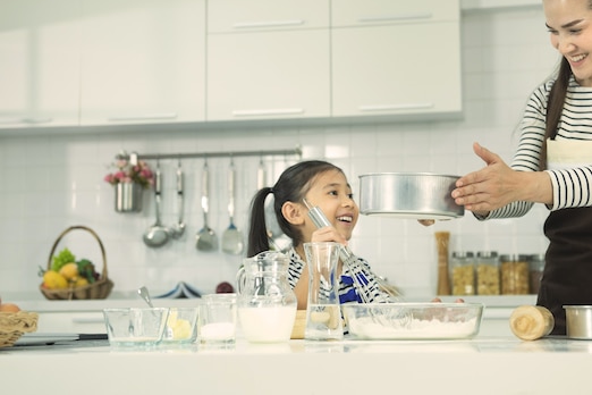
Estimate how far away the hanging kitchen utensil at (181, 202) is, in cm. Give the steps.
Endpoints: (178, 160), (178, 238)
Physical size ≈ 34.3 cm
Apparent size = 238 − 160 = 78 px
Focal length ≈ 930 px
Distance = focal length × physical size ÷ apparent size = 930 × 34.3 ÷ 78 = 409.0 cm
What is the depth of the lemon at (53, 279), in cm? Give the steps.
Endpoints: (42, 281), (67, 281)
Physical size ≈ 10.1 cm
Apparent size = 67 − 42 = 25 px
Distance = focal length × physical size ÷ apparent size = 930 × 10.1 ÷ 25 = 375.7 cm
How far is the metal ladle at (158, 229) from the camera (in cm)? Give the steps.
Endpoints: (159, 163), (144, 243)
Physical size ≈ 35.3 cm
Apparent size = √((159 − 144)² + (243 − 163)²) = 81 px
Distance = focal length × physical size ÷ apparent size = 930 × 35.3 ÷ 81 = 405.3 cm
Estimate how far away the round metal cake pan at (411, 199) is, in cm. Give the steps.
Endpoints: (358, 206), (463, 207)
Physical size ≈ 17.4 cm
Apparent size = √((463 − 358)² + (207 − 206)²) = 105 px
Distance = focal length × physical size ÷ apparent size = 930 × 17.4 ÷ 105 = 154.1 cm
